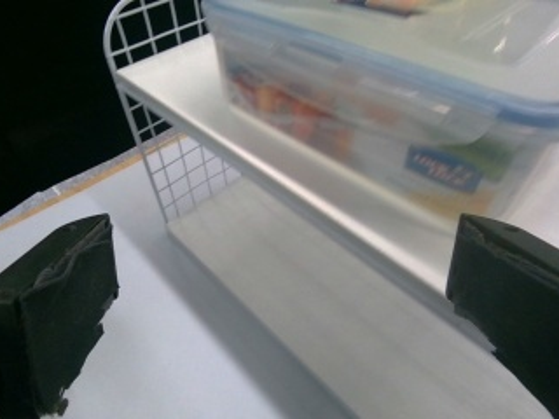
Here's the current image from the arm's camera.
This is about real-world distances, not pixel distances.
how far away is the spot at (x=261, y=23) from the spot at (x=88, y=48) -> 110.2 cm
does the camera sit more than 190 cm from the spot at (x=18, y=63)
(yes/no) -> No
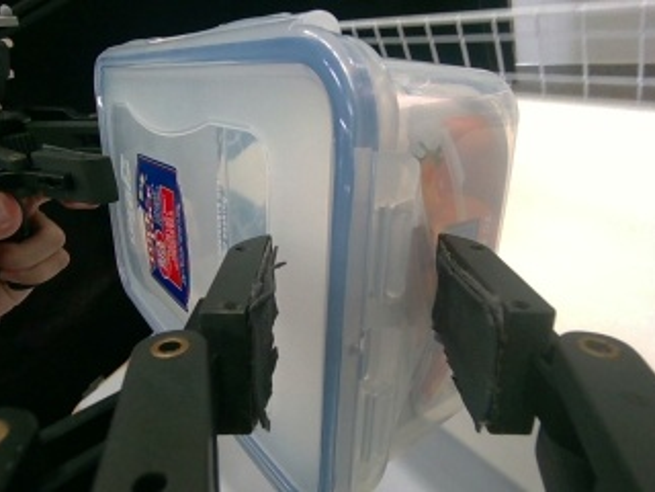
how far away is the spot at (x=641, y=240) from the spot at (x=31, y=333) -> 129.0 cm
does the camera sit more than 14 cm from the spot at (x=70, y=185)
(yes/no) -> Yes
